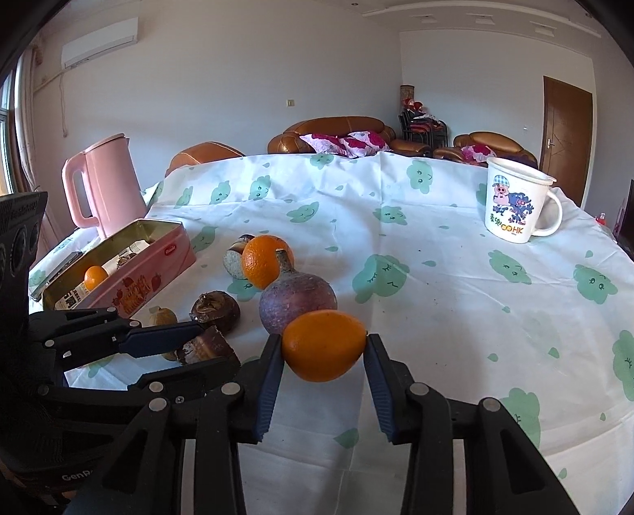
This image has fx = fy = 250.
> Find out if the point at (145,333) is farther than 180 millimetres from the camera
No.
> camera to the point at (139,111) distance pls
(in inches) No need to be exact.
Around 63 inches.
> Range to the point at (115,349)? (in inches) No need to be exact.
Around 4 inches.
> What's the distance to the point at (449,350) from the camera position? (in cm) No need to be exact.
Around 14 centimetres.
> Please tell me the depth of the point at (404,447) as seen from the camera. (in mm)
Around 92 millimetres.
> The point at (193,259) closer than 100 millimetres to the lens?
No.
